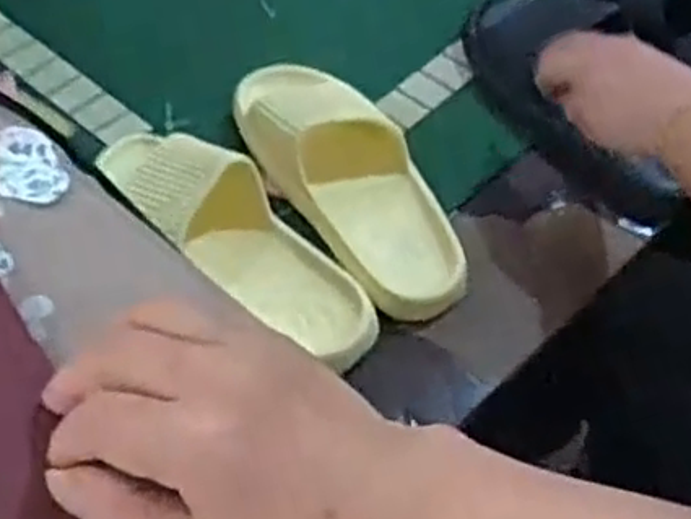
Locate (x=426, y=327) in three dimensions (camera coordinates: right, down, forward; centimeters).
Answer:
(5.8, 4.9, 72.3)

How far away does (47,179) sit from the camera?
434 mm

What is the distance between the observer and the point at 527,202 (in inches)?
31.84

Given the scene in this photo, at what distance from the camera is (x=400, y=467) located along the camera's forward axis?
0.320 m

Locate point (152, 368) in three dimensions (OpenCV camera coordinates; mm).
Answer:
(-61, 34, 317)

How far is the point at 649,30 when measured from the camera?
86.5 centimetres

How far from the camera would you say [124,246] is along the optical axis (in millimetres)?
414

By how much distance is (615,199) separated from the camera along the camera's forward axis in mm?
800

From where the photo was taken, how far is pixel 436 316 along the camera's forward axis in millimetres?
717

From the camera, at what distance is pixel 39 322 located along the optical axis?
392 millimetres

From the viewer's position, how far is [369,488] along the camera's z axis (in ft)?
1.025
